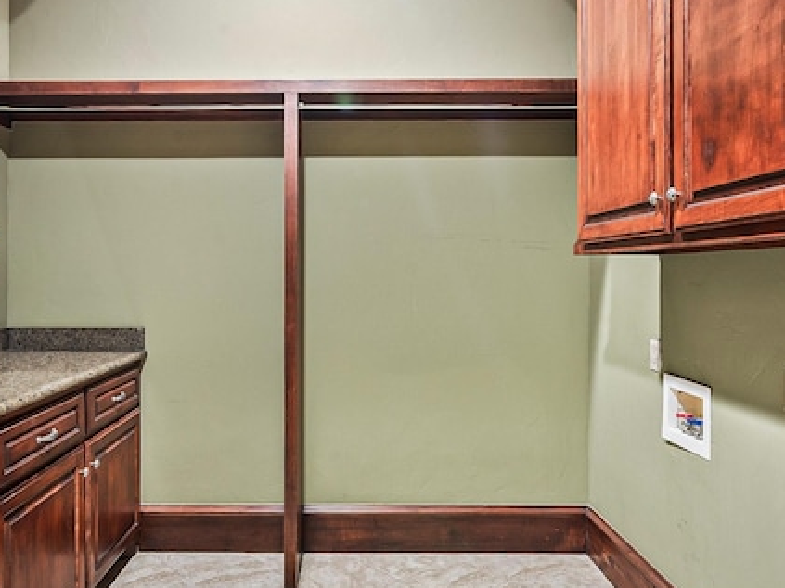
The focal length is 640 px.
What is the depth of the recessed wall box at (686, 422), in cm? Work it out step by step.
Edges: (663, 373), (709, 460)
Physical size ≈ 33.3 cm
Size in the image = √((709 − 663)² + (460 − 373)²) = 98 px
Depth = focal length × physical size ÷ size in the image = 640 × 33.3 ÷ 98 = 217.5 cm
